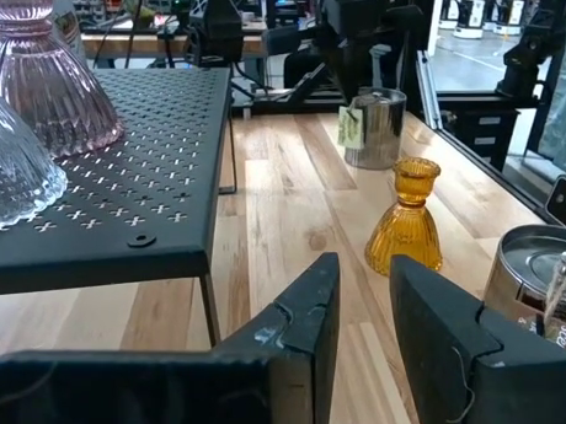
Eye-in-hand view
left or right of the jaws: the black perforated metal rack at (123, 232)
left
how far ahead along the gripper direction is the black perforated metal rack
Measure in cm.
4
